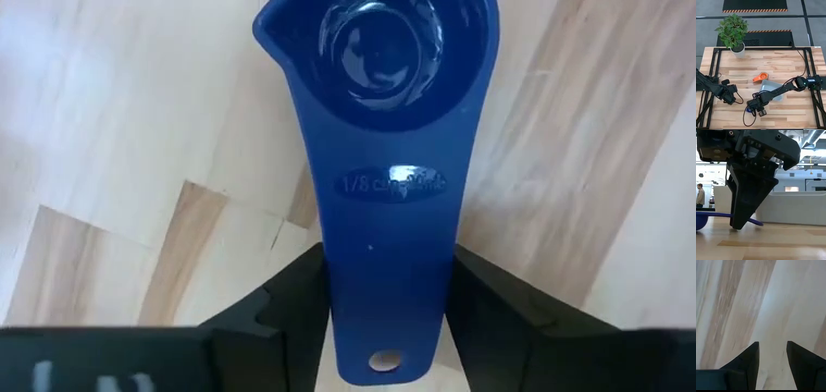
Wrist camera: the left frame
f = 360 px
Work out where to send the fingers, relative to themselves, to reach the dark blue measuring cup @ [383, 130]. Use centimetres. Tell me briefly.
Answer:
Head 0.4 cm left, 4.2 cm up and 1.6 cm back.
